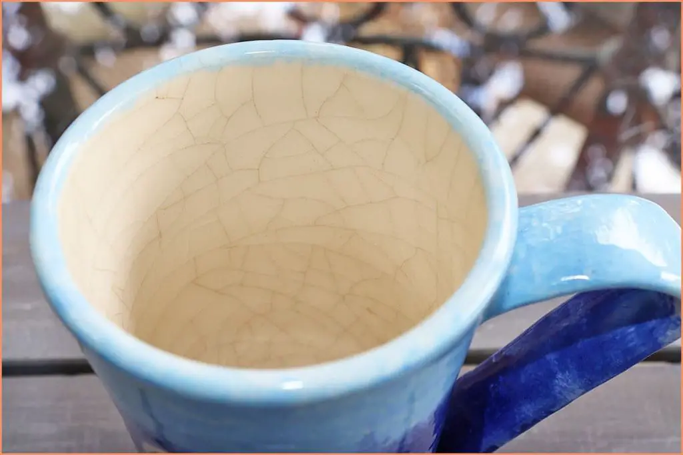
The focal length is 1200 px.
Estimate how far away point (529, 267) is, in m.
0.220
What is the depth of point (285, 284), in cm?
28.6
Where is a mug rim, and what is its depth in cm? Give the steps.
Pixel: (292, 377)
Opposite edges: (33, 258), (514, 231)
Size in pixels = √((514 − 33)² + (258 − 231)²) = 482 px
True size ≈ 8.4 cm
Distance = focal length × true size / size in pixels = 1200 × 8.4 / 482 = 20.9 cm
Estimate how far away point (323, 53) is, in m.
0.244
